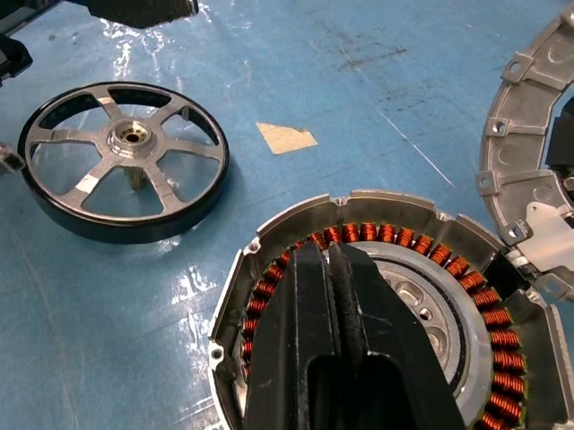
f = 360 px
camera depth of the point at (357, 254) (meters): 0.090
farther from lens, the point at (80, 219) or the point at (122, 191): point at (122, 191)
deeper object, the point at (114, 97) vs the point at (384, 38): point at (384, 38)
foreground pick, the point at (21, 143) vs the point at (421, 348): point at (421, 348)
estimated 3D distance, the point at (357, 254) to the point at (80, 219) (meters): 0.106
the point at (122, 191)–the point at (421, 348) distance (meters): 0.158
